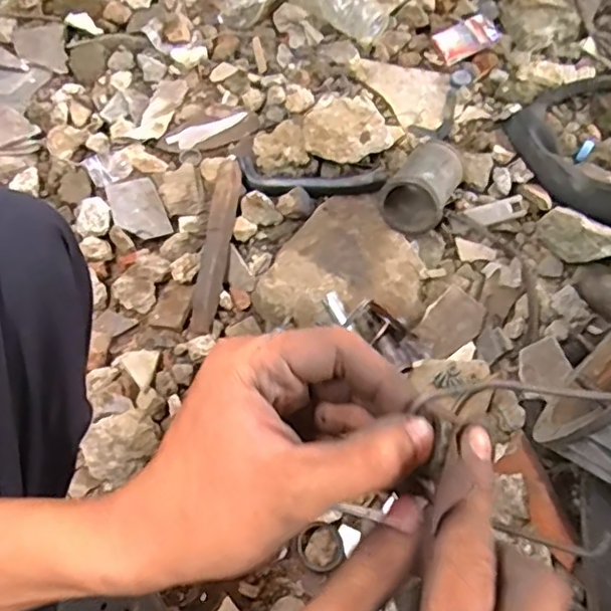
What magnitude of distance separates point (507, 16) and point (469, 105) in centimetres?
15.7

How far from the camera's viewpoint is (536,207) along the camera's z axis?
0.800 meters

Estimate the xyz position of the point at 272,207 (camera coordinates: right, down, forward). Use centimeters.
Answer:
(-4.3, -13.0, 80.1)

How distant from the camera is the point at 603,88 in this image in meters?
0.849

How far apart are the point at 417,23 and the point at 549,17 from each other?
0.619 ft

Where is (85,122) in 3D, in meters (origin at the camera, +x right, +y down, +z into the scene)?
(-0.308, -0.257, 0.845)

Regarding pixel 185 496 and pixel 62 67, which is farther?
pixel 62 67

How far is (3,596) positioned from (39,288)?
158 mm

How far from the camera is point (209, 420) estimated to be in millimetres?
214

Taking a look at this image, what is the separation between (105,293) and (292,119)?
0.351 meters

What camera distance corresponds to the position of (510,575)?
7.96 inches

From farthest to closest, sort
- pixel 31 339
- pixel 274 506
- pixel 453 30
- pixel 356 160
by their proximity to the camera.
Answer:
pixel 453 30, pixel 356 160, pixel 31 339, pixel 274 506

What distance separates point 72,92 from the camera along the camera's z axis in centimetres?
86.5

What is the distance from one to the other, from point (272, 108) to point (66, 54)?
0.315m

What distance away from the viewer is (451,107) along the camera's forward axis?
87.4cm

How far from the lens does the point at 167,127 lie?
85.0cm

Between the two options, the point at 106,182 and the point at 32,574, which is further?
the point at 106,182

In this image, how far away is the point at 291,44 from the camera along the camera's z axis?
35.94 inches

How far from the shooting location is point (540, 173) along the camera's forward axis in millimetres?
801

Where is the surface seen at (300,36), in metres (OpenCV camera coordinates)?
(-0.007, -0.408, 0.917)

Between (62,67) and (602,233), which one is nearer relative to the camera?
(602,233)

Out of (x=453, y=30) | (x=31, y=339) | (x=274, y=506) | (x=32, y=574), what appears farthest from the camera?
(x=453, y=30)
